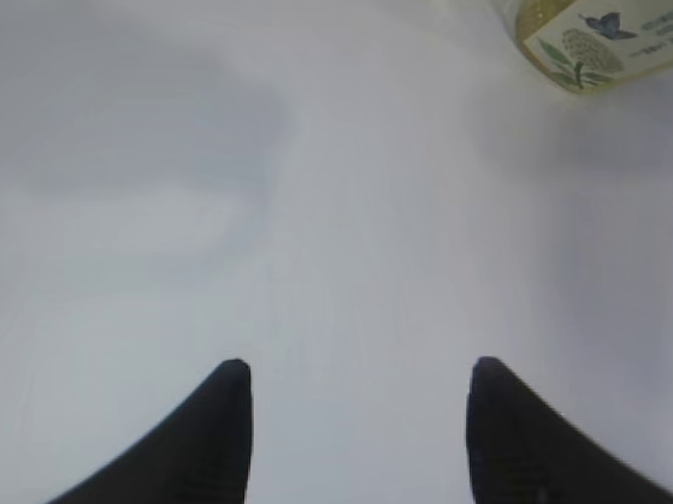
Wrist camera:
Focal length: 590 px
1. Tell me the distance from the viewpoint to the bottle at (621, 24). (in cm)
Approx. 20.7 centimeters.
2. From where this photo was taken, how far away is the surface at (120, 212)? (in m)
Approx. 0.277 meters.
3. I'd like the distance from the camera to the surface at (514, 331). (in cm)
Approx. 29.2 centimeters.
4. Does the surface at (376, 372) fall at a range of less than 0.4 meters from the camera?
Yes.
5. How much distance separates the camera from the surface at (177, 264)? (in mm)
Approx. 280 millimeters.
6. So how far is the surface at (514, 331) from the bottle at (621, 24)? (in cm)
Approx. 14.7 centimeters.
